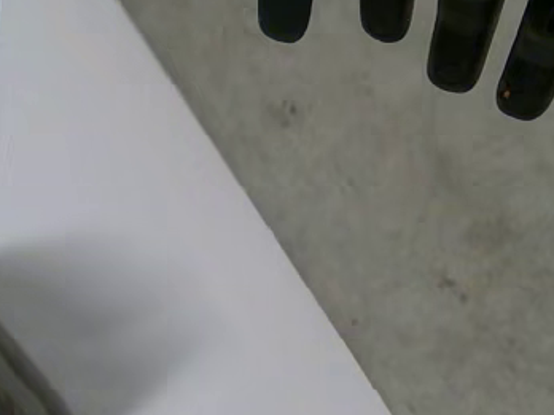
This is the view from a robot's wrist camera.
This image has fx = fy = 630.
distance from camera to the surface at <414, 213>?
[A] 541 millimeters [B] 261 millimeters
[A] 541 millimeters
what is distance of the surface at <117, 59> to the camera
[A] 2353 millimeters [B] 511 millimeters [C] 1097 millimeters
[B] 511 millimeters
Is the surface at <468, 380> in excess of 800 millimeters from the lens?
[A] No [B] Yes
[A] No
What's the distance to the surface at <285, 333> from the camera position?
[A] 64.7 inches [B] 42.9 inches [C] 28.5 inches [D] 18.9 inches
[D] 18.9 inches
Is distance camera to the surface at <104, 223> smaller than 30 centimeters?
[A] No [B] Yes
[A] No
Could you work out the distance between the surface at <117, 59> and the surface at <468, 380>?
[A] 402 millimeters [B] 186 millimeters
[A] 402 millimeters
